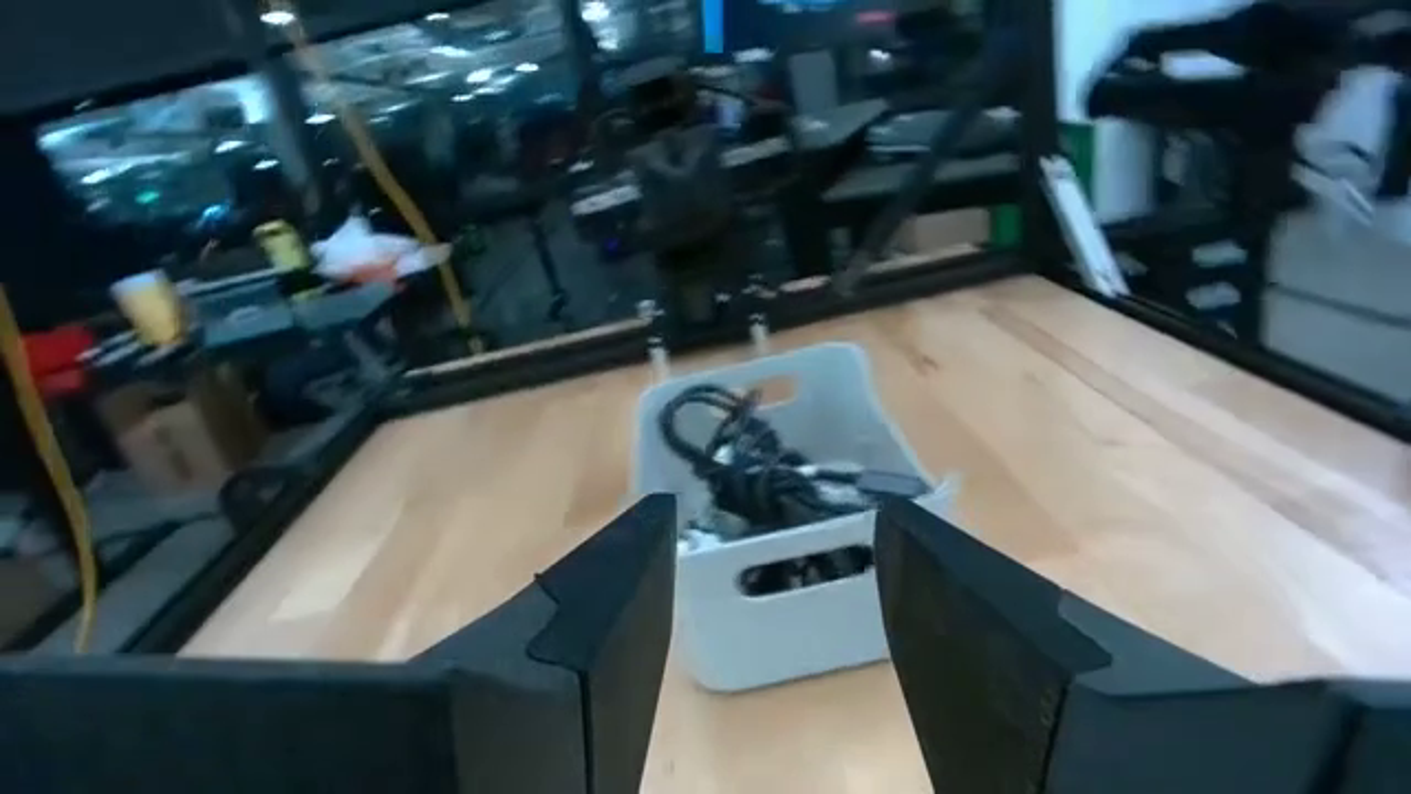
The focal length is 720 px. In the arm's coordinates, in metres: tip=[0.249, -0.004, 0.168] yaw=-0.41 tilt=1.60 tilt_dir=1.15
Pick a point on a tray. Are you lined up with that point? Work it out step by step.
Tray: at (849, 607)
Where the gripper would land if it went straight down: below the image
Gap right in the image ≈ 0.025 m
Gap up in the image ≈ 0.163 m
Image right, in the arm's axes = (cos(yaw), sin(yaw)) = (cos(-0.41), sin(-0.41)) = (0.917, -0.399)
Image up, in the arm's axes = (-sin(yaw), cos(yaw)) = (0.399, 0.917)
Move = gap right * image right + gap up * image up = 0.025 * (0.917, -0.399) + 0.163 * (0.399, 0.917) = (0.088, 0.139) m
New position = tip + move = (0.249, -0.004) + (0.088, 0.139) = (0.337, 0.135) m
Distance to move = sqrt(0.088^2 + 0.139^2) = 0.165 m
Lined up (within 0.02 m)? 0.165 >= 0.02, so no
